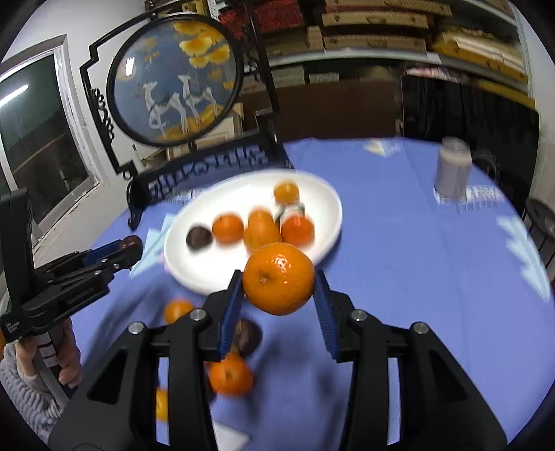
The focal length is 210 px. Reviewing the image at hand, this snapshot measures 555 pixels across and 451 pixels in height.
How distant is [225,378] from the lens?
5.20 inches

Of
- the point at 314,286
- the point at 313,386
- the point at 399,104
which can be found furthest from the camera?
the point at 399,104

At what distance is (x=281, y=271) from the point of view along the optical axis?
0.103 m

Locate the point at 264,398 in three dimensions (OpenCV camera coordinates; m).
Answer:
(-0.012, 0.153, 0.135)

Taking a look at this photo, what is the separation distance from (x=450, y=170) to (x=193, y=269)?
409 millimetres

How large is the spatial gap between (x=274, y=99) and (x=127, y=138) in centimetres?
123.8

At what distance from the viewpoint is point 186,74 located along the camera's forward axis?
0.324 metres

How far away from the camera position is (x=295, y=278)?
10.2 cm

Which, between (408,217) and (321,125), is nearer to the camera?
(408,217)

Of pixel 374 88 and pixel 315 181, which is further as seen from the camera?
pixel 374 88

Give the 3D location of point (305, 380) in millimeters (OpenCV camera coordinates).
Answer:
(23, 137, 143)

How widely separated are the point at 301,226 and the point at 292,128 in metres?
0.976

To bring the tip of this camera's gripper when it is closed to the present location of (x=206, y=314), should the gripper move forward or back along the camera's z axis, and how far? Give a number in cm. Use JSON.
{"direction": "back", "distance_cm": 5.7}

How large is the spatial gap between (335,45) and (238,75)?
769mm

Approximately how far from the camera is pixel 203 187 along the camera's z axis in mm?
474

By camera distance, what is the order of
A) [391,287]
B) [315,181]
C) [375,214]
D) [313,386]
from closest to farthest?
[313,386]
[391,287]
[375,214]
[315,181]

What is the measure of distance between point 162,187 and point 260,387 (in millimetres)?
458

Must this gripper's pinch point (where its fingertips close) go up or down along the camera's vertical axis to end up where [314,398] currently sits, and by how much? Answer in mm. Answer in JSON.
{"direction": "down", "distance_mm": 110}

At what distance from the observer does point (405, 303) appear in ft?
0.578

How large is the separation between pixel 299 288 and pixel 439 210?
0.975 ft

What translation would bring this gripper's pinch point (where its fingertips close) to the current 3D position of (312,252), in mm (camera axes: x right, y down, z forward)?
(39, 1, 116)

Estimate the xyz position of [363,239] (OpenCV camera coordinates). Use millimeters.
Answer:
(111, 25, 260)

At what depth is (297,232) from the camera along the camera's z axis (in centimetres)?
24.4

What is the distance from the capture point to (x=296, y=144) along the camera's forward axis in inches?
22.34

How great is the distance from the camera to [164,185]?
44.6 centimetres

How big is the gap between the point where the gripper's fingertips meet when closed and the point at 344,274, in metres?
0.123

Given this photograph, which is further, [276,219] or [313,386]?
[276,219]
